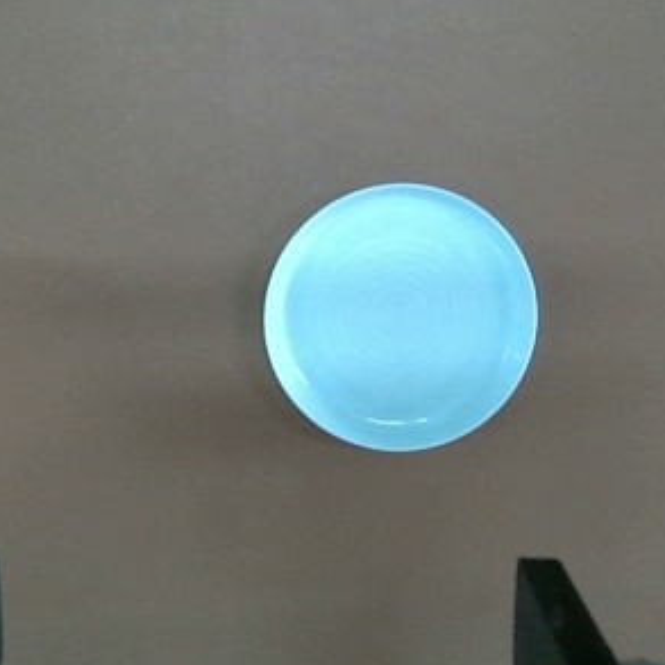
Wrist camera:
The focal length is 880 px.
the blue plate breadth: 18.2 centimetres.
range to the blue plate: 60.5 centimetres.
